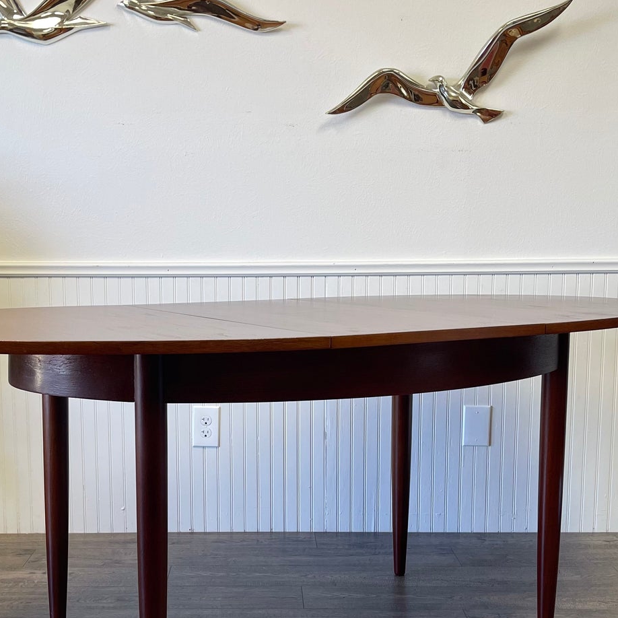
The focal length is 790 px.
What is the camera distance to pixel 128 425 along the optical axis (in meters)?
2.06

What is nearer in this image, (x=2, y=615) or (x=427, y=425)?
(x=2, y=615)

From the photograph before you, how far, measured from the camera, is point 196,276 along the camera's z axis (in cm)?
207

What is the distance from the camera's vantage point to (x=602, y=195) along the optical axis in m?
2.14

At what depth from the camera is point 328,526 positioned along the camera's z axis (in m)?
2.10

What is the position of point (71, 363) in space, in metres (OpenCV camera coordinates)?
(-0.33, 0.08, 1.09)

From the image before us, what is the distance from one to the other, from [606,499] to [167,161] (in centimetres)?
147

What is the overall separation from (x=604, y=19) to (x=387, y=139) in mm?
613

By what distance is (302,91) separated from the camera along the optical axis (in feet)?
6.82

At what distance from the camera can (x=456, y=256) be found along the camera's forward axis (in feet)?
6.98

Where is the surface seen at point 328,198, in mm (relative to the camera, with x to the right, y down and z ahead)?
(47, -282, 2100)

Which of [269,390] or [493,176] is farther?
[493,176]

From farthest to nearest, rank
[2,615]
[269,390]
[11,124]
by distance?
[11,124] > [2,615] > [269,390]

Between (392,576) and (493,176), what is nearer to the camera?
(392,576)

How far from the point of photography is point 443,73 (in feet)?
6.90

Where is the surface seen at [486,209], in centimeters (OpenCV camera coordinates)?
(46, -26, 213)

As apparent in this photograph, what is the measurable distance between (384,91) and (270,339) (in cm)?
129

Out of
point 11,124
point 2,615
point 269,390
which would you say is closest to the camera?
point 269,390

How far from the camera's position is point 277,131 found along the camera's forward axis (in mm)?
2080

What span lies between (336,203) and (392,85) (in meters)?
0.32

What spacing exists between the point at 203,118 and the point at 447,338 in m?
1.22

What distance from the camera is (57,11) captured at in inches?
79.4

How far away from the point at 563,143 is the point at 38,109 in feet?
4.42
